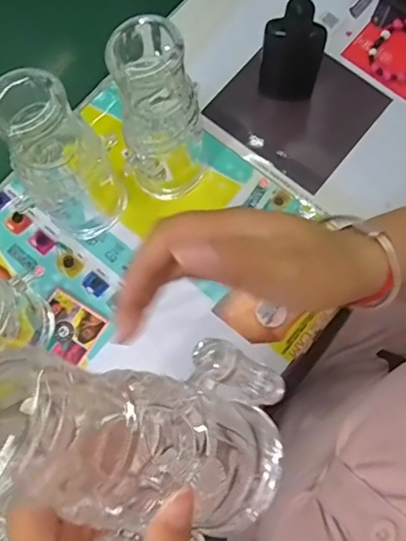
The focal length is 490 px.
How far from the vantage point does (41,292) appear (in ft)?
1.555

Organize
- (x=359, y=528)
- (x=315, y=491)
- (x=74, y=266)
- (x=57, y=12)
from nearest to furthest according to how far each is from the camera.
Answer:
(x=359, y=528)
(x=315, y=491)
(x=74, y=266)
(x=57, y=12)

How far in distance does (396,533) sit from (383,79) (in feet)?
1.428

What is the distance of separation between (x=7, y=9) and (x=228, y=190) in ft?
2.124

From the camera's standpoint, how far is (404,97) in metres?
0.511

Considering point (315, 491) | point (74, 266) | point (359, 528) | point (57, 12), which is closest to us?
point (359, 528)

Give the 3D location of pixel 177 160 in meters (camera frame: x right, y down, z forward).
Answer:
(-0.025, -0.109, 0.494)

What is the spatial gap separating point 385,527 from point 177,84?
12.47 inches

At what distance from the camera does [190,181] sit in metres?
0.498

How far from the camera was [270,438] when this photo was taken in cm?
29.1

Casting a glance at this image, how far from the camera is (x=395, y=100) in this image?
50.7 centimetres

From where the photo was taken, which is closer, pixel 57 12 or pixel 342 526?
pixel 342 526

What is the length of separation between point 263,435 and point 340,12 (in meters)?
0.469

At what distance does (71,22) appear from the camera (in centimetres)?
91.2

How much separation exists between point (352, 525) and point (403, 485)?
0.037 meters

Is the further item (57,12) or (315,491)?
(57,12)

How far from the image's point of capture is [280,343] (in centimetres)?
45.3

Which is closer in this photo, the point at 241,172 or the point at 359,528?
the point at 359,528

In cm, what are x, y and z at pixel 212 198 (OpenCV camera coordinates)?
(1.0, -7.3, 49.9)

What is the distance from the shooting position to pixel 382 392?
0.334 metres

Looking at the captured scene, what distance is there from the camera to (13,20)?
899 millimetres

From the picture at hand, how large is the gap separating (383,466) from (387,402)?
1.93 inches

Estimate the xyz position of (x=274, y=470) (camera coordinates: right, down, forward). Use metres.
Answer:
(0.042, 0.117, 0.285)
